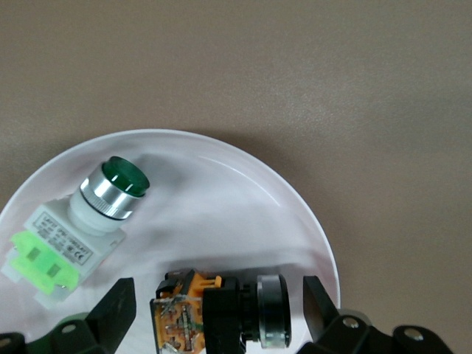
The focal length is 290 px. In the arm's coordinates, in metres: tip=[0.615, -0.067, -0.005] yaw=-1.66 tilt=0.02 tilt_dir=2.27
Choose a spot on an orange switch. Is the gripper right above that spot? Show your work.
Orange switch: pixel (220, 313)
Spot straight below the gripper: (218, 282)
Offset right in the picture: about 0.003 m
Offset up in the picture: about -0.002 m
Picture right, in the arm's axes = (cos(yaw), sin(yaw)) = (cos(-1.66), sin(-1.66)) = (-0.089, -0.996)
Picture up, in the arm's axes = (-sin(yaw), cos(yaw)) = (0.996, -0.089)
Move = offset right * picture right + offset up * picture up = 0.003 * (-0.089, -0.996) + (-0.002) * (0.996, -0.089) = (-0.002, -0.003) m
New position = tip + move = (0.615, -0.067) + (-0.002, -0.003) = (0.613, -0.070) m
Length of the move = sqrt((-0.002)^2 + (-0.003)^2) = 0.004 m
Lined up (within 0.02 m)? 0.004 < 0.02, so yes
